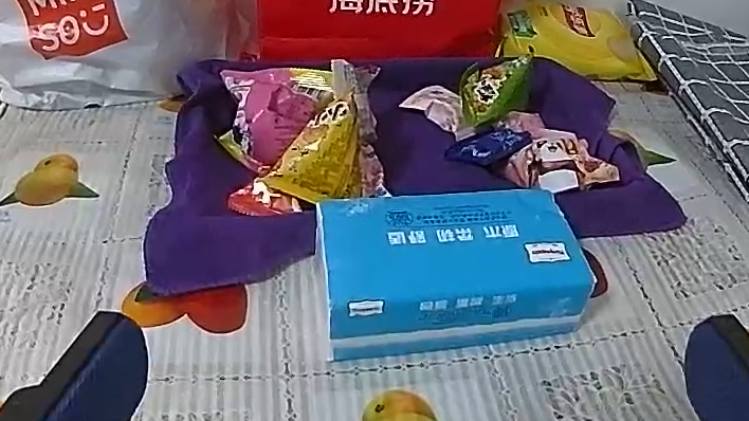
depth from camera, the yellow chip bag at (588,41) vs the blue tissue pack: farther
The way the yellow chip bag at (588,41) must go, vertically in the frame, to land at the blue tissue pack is down.
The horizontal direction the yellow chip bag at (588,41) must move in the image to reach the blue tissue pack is left.
